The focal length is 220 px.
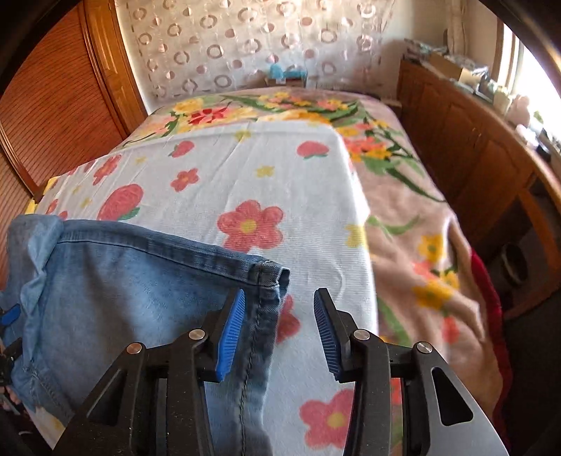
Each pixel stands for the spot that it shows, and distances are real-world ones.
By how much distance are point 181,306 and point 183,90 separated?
2187 millimetres

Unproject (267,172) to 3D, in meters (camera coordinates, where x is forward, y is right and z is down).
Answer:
(0.210, -0.011, -0.069)

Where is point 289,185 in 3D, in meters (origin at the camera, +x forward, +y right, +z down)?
(0.197, 0.010, -0.051)

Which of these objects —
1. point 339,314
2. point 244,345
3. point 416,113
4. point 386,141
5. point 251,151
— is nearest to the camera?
point 339,314

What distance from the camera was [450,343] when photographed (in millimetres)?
299

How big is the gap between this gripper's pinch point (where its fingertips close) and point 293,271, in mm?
29

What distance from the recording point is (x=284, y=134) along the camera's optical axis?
0.25 metres

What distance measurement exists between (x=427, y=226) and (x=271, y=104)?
89.1 cm

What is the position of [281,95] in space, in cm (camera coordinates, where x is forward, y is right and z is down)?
(100.1, 1.4, -79.2)

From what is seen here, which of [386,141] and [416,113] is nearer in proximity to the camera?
[386,141]

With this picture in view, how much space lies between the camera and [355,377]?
67 mm

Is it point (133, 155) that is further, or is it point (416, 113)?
point (416, 113)

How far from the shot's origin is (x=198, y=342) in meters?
0.07

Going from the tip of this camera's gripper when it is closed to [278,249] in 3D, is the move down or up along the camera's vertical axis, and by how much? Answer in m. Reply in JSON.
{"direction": "up", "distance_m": 0.030}

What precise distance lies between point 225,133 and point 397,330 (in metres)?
0.43

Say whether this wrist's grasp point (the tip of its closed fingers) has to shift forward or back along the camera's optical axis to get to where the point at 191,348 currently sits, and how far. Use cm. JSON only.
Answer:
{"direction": "back", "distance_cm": 6.0}

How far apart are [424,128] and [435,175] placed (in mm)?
367

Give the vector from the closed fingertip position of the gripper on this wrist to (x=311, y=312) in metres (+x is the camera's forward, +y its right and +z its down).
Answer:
(0.006, 0.020, 0.009)

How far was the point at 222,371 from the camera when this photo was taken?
6.8cm

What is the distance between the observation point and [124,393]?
0.147 feet

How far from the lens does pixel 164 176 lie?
0.23 m

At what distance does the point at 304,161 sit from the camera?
0.21 meters

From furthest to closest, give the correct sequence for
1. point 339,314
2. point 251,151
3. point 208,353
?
point 251,151, point 339,314, point 208,353

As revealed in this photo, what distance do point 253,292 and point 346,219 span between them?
9.4 centimetres

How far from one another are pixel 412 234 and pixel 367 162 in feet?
0.95

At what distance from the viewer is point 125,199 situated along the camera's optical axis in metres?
0.21
